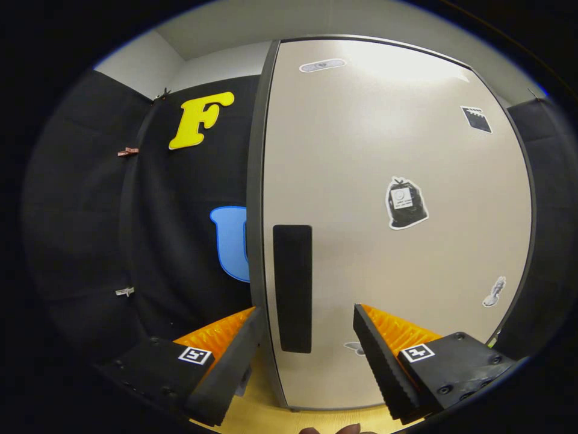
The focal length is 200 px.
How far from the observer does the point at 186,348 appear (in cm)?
7.0

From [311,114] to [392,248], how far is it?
17.9 centimetres

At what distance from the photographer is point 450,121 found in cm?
14.4

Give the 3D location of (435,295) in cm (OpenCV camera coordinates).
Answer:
(15.5, 9.6, 15.3)

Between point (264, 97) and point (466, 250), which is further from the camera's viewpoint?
point (264, 97)

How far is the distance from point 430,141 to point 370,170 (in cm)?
8.3

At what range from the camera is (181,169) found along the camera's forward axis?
76.1 centimetres

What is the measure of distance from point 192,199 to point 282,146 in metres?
0.68

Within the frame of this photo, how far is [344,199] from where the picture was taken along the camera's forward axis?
0.18 meters

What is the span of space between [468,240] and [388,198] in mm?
111

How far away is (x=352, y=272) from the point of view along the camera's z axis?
6.91 inches

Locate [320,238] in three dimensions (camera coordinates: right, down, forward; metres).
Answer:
(0.029, 0.023, 0.182)

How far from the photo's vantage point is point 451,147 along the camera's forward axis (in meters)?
0.15

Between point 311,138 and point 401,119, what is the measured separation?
10.3 cm

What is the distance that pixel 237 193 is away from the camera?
0.73 m

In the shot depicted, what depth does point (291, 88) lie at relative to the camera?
0.629 ft

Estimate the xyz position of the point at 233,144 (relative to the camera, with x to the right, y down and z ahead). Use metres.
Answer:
(-0.234, -0.342, 0.751)

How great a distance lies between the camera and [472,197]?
14.2cm

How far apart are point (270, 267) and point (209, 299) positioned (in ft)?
2.16
